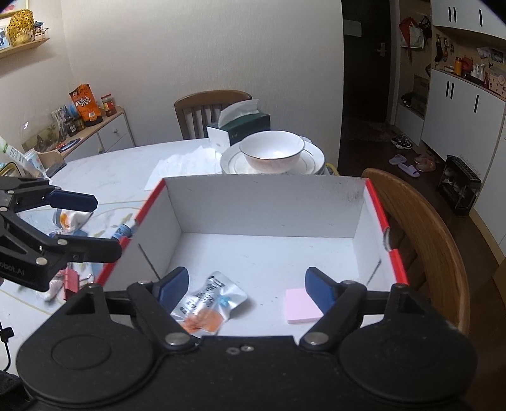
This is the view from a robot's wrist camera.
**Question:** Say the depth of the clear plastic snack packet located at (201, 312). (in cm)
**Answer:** 25.3 centimeters

